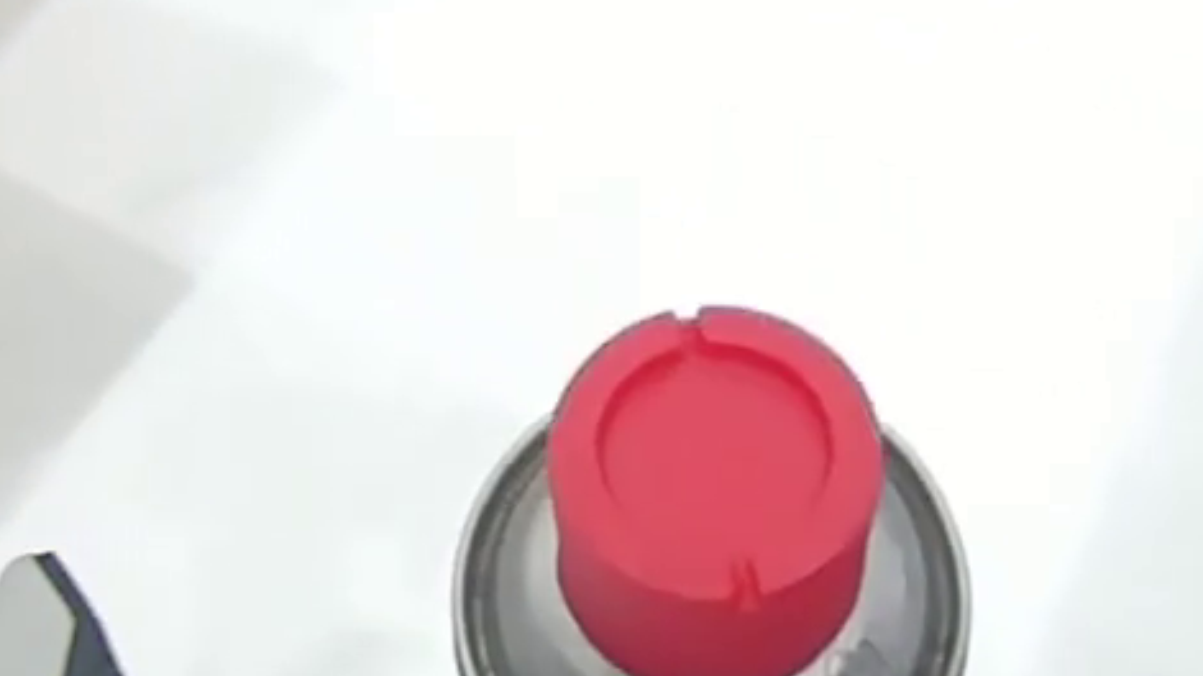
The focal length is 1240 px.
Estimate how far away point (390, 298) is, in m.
0.357
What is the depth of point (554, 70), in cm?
39.2
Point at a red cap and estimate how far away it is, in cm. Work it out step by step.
Position in the image: (712, 457)
Endpoints: (557, 521), (882, 484)
Apparent span = √((882 - 557)² + (521 - 484)²) = 327 px
True span ≈ 2.9 cm
Distance from the camera = focal length · true span / apparent span = 1240 · 2.9 / 327 = 11.0 cm
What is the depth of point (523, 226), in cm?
36.7
